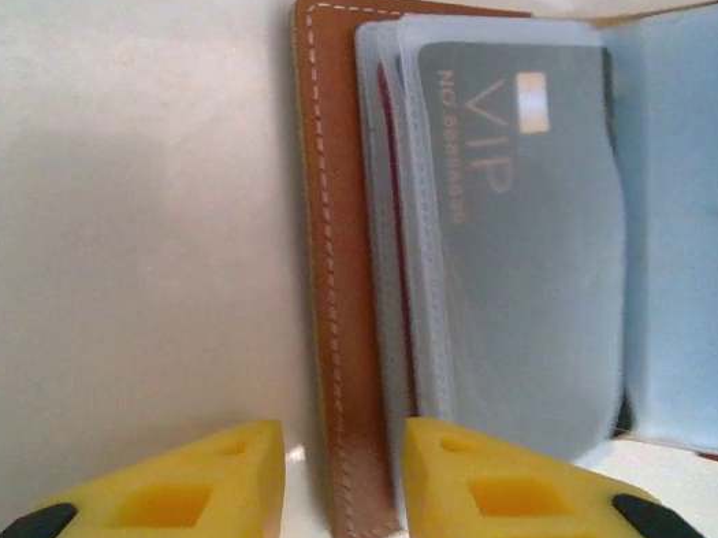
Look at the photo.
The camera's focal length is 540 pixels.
Depth reading at pixel [296, 385]?
around 10 centimetres
Checking: how far is pixel [69, 108] from pixel [480, 411]?
around 9 centimetres
Camera-to-pixel [480, 411] range?
around 10 centimetres
What's the camera depth reading for pixel [353, 468]?
around 10 centimetres
Tell me the distance from the viewpoint to pixel [111, 266].
around 8 centimetres
